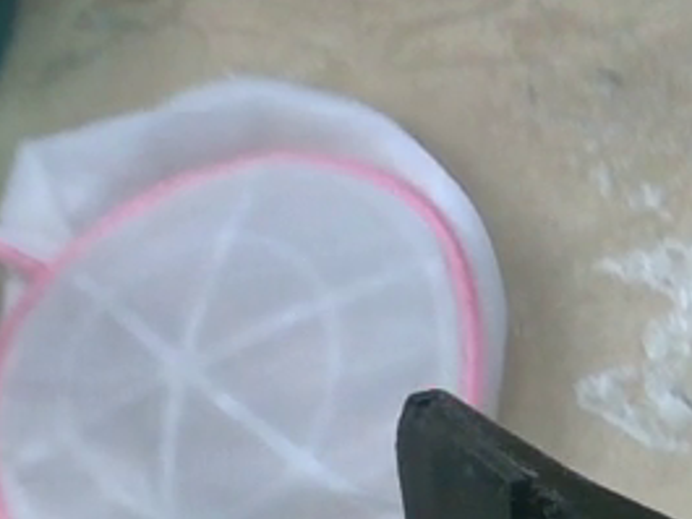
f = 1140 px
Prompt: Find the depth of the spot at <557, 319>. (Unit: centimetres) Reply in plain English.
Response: It's roughly 34.1 cm from the lens.

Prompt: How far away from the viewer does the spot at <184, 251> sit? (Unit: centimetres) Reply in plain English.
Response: The camera is 34.0 cm from the spot at <184, 251>.

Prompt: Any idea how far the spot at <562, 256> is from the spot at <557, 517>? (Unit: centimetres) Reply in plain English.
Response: It's about 25.0 cm.

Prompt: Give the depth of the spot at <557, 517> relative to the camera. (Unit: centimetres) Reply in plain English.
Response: Roughly 10.2 cm.

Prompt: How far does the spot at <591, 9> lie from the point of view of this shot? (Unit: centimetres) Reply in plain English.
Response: It's roughly 37.2 cm from the lens.

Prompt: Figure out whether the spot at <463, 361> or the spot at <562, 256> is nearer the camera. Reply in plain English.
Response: That's the spot at <463, 361>.

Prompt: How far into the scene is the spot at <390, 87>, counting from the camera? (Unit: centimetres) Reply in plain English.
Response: The spot at <390, 87> sits about 38.4 cm away.

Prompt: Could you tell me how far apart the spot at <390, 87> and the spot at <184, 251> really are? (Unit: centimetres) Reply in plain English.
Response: They're about 9.4 cm apart.

